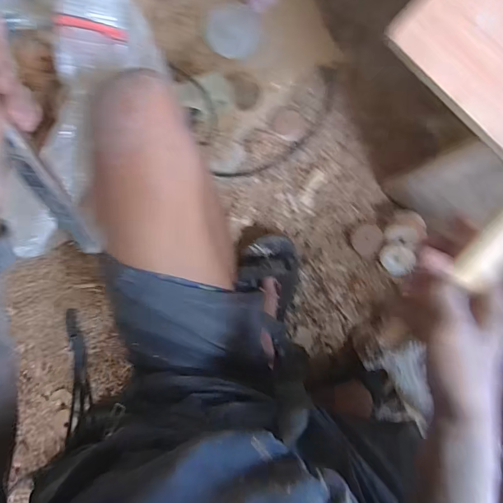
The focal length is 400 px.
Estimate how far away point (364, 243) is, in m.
0.655
